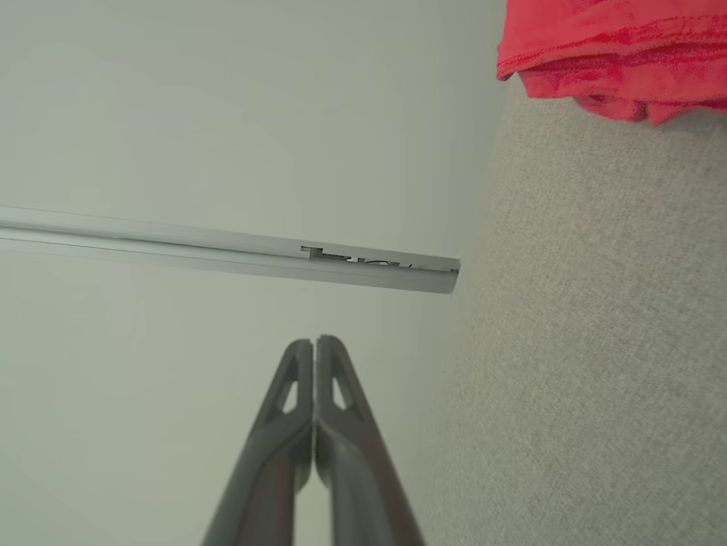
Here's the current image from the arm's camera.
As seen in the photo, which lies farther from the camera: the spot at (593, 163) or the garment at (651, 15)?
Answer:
The spot at (593, 163).
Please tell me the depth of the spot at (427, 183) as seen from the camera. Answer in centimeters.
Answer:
Roughly 72.3 centimeters.
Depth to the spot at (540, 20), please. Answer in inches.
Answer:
Roughly 8.7 inches.
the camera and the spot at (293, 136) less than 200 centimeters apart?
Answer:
Yes.
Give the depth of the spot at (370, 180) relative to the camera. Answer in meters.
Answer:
Roughly 0.712 meters.
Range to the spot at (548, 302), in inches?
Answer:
Roughly 10.5 inches.
